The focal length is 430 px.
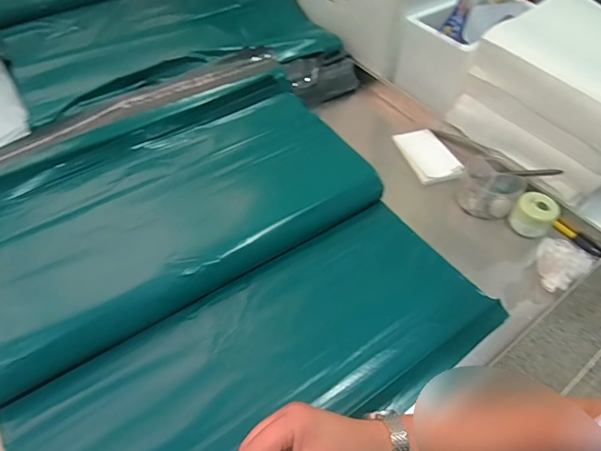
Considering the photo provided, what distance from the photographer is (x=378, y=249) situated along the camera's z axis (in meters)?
0.674

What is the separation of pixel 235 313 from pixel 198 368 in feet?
0.274

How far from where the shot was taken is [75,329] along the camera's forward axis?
0.547 m

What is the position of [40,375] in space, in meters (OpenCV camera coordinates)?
(-0.315, 0.182, 0.526)

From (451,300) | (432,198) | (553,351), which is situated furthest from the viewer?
(553,351)

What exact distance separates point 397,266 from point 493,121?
30.7 cm

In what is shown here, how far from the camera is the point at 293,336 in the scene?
59.0 cm

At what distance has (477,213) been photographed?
0.716 metres

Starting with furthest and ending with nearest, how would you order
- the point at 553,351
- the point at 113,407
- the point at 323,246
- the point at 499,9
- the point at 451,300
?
the point at 553,351, the point at 499,9, the point at 323,246, the point at 451,300, the point at 113,407

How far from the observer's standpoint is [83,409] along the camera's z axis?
528mm

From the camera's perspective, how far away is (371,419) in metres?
0.364

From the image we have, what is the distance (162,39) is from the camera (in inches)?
37.08

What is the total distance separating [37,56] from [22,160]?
306mm

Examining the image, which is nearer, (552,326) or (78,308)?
(78,308)

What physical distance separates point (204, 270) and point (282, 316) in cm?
12.6

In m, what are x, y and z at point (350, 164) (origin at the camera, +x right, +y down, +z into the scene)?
(0.085, -0.103, 0.732)

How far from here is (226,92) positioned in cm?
80.8

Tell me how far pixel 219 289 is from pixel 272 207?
172mm

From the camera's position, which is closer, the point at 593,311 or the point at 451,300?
the point at 451,300

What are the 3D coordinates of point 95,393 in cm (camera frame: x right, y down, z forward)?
(-25.6, 20.9, 54.0)

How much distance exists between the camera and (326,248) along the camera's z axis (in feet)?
2.229

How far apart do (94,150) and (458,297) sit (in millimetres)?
622

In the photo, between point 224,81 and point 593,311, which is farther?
point 593,311
